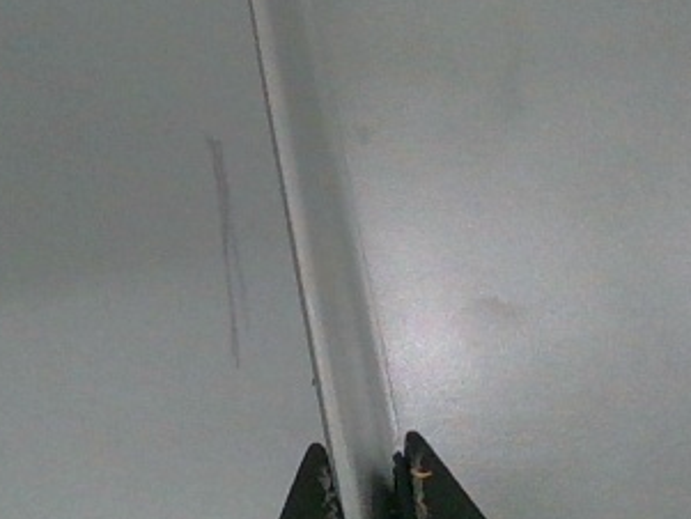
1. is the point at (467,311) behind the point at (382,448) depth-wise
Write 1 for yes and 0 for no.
1
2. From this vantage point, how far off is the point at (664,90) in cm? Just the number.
12.9
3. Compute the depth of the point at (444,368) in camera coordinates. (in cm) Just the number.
10.8
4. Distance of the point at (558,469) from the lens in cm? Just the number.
10.8
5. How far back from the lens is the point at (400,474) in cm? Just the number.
8.7
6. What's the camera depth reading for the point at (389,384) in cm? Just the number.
10.2
